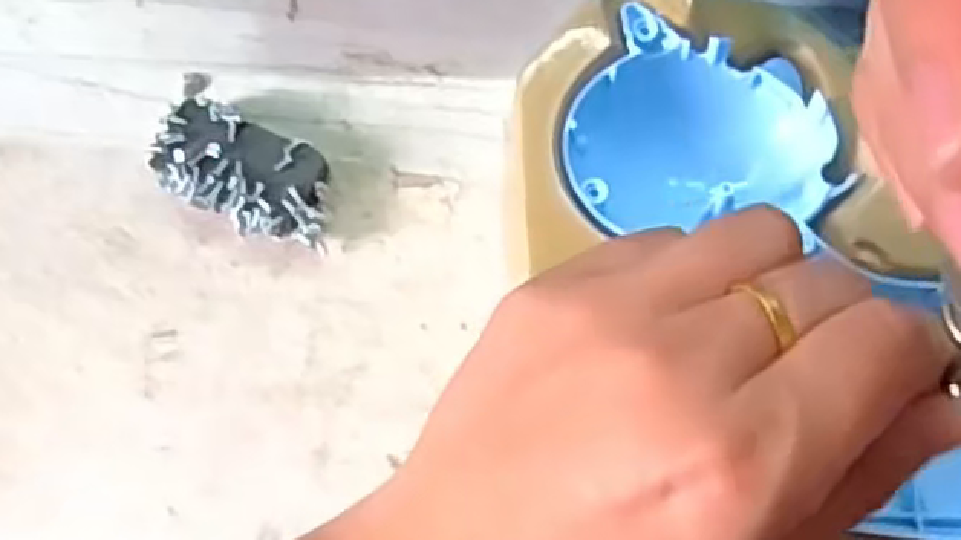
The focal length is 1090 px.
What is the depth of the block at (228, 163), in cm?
33.3
